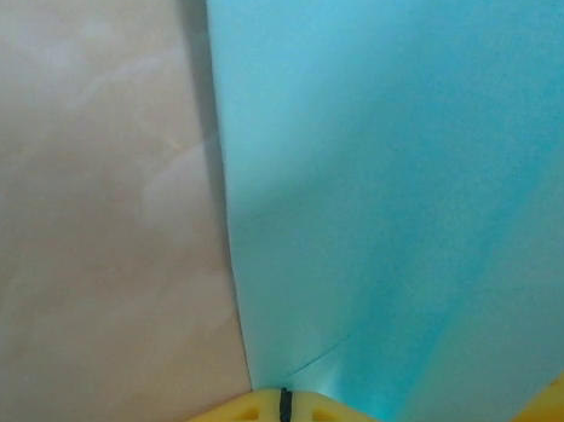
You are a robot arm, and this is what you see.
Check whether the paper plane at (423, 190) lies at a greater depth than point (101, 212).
Yes.

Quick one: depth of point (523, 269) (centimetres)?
9.1 centimetres.

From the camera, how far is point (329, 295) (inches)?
3.4 inches.

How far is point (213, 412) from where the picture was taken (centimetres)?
7.8 centimetres.

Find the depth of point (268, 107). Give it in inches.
2.8 inches.

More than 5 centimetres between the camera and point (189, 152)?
Yes.

